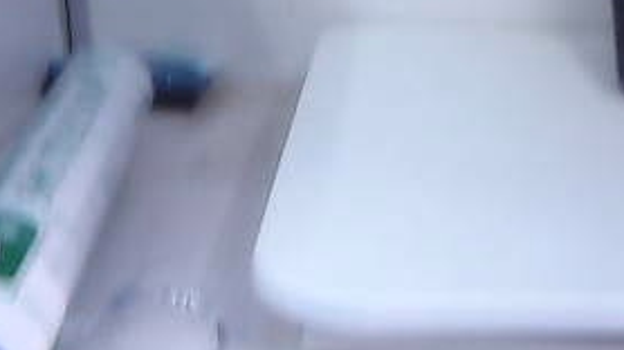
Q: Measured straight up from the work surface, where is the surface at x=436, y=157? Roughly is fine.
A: Its height is 2 in.
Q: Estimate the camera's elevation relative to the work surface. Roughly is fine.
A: The camera is at 10 in.
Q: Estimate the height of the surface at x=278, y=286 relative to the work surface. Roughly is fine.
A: It's 2 in up.
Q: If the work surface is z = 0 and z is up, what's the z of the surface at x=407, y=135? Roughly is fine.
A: Its height is 2 in.
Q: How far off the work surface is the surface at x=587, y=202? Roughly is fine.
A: It's 2 in up.
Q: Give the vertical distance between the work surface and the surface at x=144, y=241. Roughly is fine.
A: Its height is 0 in.
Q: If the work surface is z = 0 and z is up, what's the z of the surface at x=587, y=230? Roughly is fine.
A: It's 2 in up.
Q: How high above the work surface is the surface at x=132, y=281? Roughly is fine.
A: Its height is 0 in.
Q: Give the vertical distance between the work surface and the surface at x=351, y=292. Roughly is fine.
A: Its height is 2 in.
